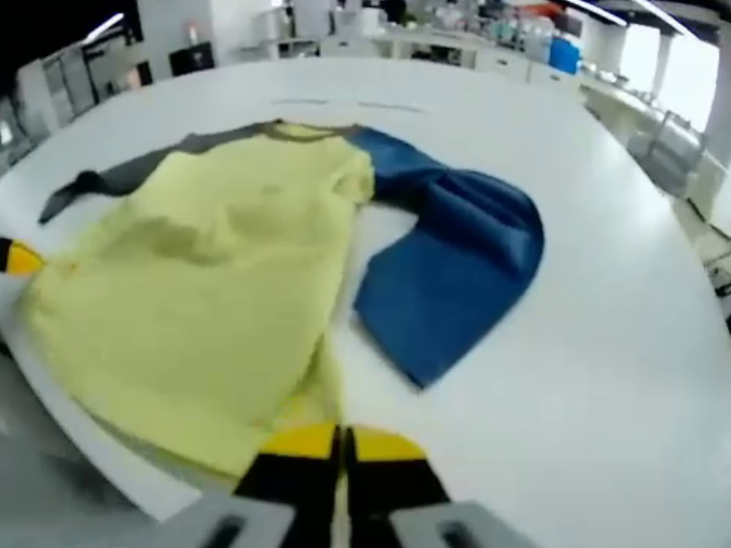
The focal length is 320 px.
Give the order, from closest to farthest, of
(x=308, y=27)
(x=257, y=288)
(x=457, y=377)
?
(x=457, y=377)
(x=257, y=288)
(x=308, y=27)

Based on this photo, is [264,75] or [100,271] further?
[264,75]

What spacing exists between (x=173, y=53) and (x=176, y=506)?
122.49 inches

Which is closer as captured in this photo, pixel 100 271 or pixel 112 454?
pixel 112 454

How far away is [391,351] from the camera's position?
0.171 m

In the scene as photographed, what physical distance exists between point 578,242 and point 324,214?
0.232m

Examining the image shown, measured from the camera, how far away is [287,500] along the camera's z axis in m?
0.061

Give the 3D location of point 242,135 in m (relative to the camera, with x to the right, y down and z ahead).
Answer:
(-0.174, -0.203, 0.396)

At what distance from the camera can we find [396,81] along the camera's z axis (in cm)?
63.7

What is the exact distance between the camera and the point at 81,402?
0.130 meters

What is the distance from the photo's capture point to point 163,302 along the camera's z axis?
18.7cm

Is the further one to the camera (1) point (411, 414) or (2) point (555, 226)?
(2) point (555, 226)

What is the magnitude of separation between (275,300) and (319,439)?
107 mm

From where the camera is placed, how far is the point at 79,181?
0.326m

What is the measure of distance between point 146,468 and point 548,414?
0.740 feet

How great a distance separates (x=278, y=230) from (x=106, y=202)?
294 millimetres

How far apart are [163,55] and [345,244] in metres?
3.412

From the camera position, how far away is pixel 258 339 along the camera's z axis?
0.547 ft

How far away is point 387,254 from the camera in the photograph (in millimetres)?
222

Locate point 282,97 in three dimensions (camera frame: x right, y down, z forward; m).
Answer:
(-0.159, -0.355, 0.542)

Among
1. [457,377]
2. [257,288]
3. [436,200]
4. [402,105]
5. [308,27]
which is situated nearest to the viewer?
[457,377]

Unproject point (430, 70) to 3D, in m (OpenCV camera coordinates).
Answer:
(0.201, -0.588, 0.762)

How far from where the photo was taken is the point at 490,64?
177.4 cm
